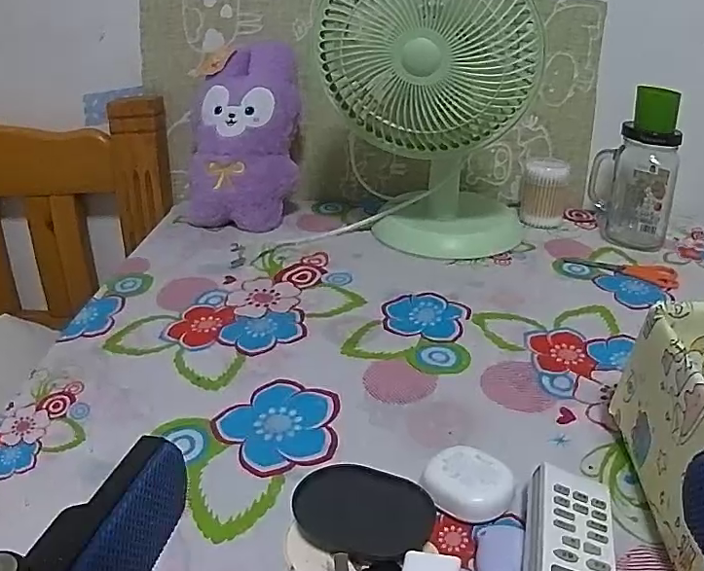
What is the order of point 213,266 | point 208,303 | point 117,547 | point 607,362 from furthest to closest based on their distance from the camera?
point 213,266 → point 208,303 → point 607,362 → point 117,547

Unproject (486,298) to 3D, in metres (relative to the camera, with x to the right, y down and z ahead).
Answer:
(0.122, 0.012, 0.535)

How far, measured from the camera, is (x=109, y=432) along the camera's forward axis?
374mm

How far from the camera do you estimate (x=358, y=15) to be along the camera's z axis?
1.629ft

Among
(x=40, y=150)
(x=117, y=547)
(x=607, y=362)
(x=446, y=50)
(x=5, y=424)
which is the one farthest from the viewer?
(x=40, y=150)

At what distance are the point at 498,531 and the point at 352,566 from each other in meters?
0.080

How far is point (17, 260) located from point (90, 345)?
1.597 feet

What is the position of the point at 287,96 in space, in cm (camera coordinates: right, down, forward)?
(-7.8, -21.6, 66.6)

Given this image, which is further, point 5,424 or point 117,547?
point 5,424

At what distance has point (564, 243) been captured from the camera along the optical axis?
2.127 feet

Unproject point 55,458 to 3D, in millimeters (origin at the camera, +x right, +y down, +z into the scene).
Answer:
(-199, 113, 350)

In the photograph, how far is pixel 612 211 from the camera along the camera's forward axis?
2.087ft

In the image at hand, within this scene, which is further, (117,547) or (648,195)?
(648,195)

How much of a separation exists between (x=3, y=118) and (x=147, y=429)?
624mm

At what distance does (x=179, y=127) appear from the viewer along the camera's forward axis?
74.9 cm

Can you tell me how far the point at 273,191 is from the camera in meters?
0.672

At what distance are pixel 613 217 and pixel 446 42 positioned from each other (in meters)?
0.300

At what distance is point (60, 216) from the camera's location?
2.543 feet

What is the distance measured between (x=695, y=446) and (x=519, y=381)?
7.20 inches

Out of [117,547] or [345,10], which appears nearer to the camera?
[117,547]

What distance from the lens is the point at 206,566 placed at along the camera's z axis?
28.3 centimetres

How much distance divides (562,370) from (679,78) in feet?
1.619

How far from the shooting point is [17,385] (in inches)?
20.48
